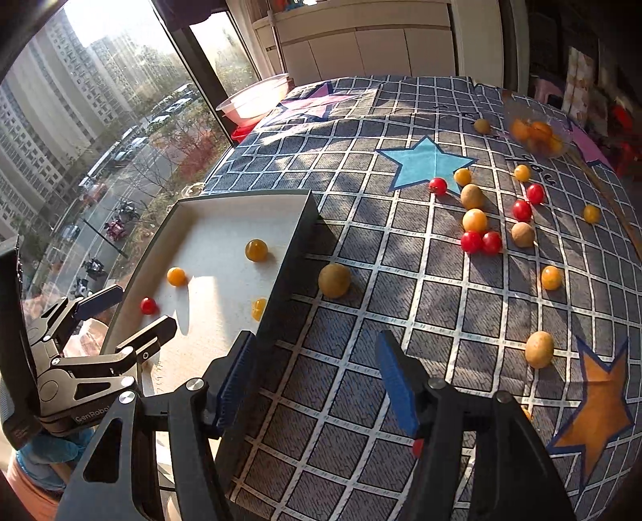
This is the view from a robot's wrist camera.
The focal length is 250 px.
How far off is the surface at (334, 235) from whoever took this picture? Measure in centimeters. 23.5 cm
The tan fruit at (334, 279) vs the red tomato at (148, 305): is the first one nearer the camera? yep
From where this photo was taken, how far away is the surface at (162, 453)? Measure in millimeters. 156 mm
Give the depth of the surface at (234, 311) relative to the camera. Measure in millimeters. 218 mm
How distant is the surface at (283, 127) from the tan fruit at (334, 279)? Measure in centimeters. 35.6 cm
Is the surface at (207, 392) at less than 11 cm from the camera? yep
